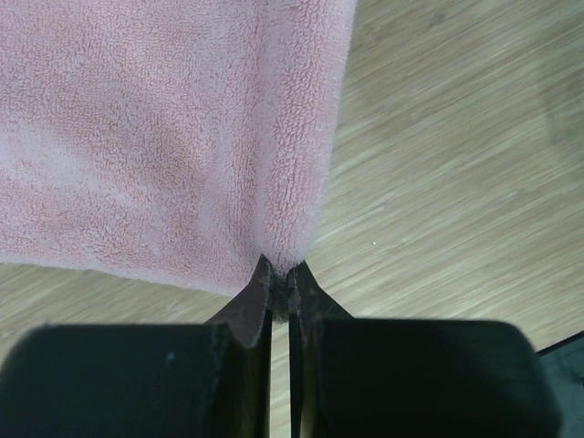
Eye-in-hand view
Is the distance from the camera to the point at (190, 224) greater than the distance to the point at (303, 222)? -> yep
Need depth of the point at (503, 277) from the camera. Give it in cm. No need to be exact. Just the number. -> 24
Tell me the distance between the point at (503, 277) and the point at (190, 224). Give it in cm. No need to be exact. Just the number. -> 20
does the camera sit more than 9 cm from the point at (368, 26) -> yep
